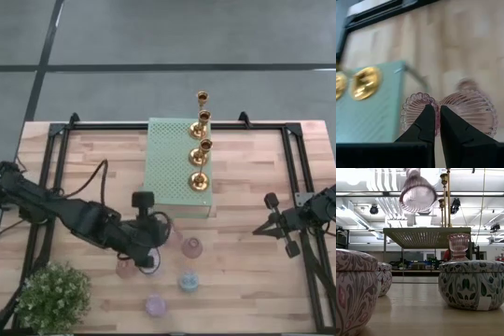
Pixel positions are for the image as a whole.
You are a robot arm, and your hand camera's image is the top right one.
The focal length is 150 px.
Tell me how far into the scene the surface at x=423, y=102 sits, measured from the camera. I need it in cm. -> 12.4 centimetres
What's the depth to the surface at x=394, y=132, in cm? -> 23.4 centimetres
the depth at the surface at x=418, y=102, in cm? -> 12.6 centimetres
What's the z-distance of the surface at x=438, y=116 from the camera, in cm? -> 9.3 centimetres
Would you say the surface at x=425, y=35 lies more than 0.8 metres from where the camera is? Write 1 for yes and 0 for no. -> 0
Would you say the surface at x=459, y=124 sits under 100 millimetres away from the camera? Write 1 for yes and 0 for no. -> 1
